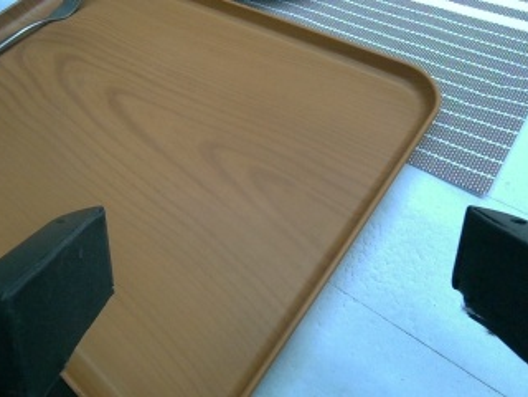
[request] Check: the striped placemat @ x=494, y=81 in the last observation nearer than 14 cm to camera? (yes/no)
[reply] no
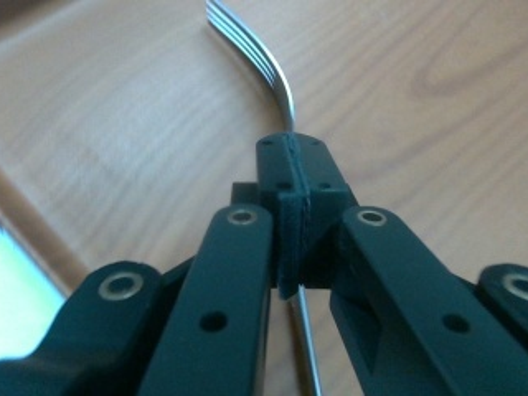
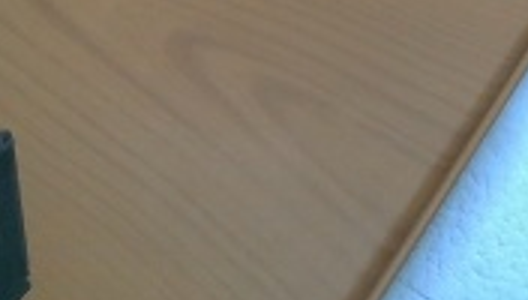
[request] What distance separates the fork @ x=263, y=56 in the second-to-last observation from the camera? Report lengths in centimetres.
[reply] 14.8 cm
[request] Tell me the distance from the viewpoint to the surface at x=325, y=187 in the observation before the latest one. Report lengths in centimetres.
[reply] 8.5 cm
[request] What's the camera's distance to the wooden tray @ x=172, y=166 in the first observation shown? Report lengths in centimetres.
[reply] 22.8 cm
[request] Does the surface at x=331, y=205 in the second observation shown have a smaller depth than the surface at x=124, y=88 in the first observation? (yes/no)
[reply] yes
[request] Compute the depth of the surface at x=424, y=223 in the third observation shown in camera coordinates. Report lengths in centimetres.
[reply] 18.6 cm
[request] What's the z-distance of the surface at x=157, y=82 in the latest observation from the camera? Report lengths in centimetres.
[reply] 23.0 cm
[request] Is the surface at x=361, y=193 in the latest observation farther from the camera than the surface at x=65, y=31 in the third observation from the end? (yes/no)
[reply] no
